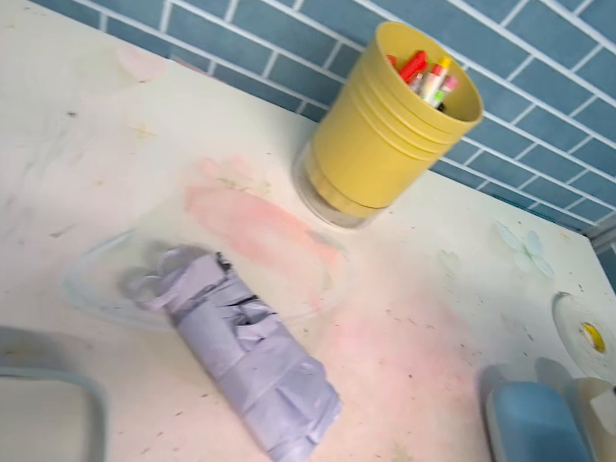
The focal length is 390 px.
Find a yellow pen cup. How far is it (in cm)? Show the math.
Position in the image: (385, 132)
Edge pixels: (340, 91), (421, 175)
Apparent size = √((421 − 340)² + (175 − 91)²) = 117 px
Physical size ≈ 10.4 cm
Depth = focal length × physical size / apparent size = 390 × 10.4 / 117 = 34.7 cm
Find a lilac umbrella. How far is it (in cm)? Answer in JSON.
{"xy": [245, 369], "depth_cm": 27.2}
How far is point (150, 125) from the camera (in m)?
0.385
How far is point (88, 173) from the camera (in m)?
0.329
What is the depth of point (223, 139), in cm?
42.1
